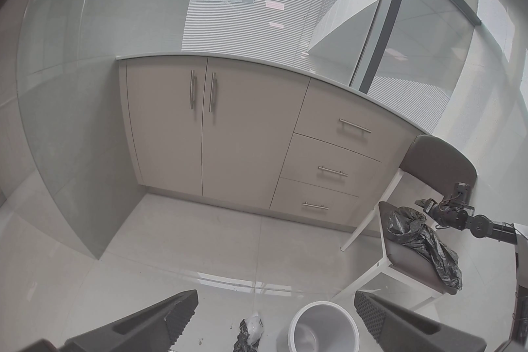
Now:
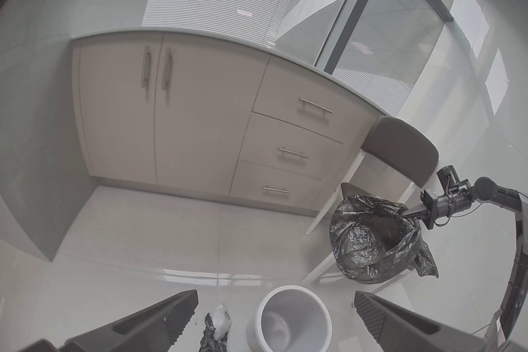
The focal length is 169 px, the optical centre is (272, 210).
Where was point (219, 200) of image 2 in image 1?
[259, 213]
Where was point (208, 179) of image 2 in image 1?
[251, 193]
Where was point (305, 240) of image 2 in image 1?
[340, 256]
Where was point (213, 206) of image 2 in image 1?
[253, 218]
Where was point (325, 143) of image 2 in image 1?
[363, 162]
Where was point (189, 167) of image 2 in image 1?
[233, 183]
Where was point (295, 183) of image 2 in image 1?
[333, 200]
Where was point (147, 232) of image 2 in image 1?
[191, 240]
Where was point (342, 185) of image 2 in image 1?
[380, 204]
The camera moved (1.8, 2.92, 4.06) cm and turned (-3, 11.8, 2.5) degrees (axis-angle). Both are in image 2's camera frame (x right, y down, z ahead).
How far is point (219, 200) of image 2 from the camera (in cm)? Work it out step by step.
In image 1: (259, 213)
Lens distortion: small
With the camera's turn undone = (259, 213) rotated by (3, -11.8, -2.5) degrees = (223, 205)
Disparity in y = 205 − 200 = 5 px, too small to triangulate
Depth by eye ≈ 96.8 cm
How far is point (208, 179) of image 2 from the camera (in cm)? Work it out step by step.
In image 1: (251, 193)
Lens distortion: small
With the camera's turn undone = (251, 193) rotated by (3, -11.8, -2.5) degrees = (213, 185)
Disparity in y = 185 − 179 = 6 px, too small to triangulate
Depth by eye ≈ 78.3 cm
